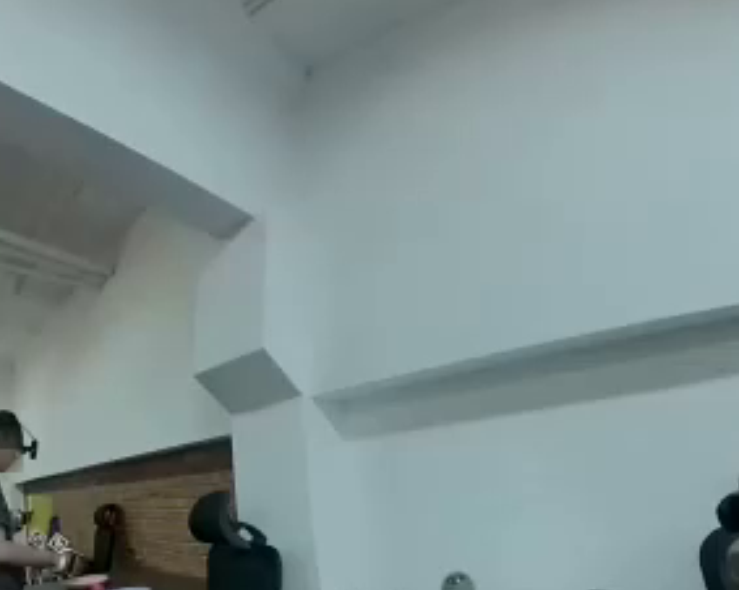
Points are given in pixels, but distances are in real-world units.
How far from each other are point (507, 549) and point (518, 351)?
594 mm

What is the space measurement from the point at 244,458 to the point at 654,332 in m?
1.44

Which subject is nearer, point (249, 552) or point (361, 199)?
point (249, 552)

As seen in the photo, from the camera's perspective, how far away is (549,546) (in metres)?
0.86

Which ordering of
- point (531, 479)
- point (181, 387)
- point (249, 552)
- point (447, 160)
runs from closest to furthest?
1. point (531, 479)
2. point (249, 552)
3. point (447, 160)
4. point (181, 387)

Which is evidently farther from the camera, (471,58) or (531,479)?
(471,58)

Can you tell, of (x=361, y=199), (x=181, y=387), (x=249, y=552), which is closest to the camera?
(x=249, y=552)

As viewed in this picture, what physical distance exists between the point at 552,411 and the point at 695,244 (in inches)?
23.84

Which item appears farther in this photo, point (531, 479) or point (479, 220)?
point (479, 220)

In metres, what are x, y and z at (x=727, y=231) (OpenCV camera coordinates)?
(0.870, -0.225, 0.758)

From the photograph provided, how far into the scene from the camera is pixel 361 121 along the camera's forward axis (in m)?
1.64

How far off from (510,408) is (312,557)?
0.80m

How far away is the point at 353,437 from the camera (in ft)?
4.44

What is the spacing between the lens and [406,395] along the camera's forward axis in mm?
1285

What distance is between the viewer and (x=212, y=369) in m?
1.38

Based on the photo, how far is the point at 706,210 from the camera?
806mm

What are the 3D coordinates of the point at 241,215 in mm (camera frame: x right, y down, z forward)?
(-458, -291, 1488)

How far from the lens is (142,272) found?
2.49 meters

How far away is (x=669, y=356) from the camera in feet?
2.82

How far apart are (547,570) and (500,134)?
1360mm

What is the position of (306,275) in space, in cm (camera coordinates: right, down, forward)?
(-22.5, -7.2, 148.9)

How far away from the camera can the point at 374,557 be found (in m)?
1.16

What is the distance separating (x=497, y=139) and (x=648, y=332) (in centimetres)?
76.8
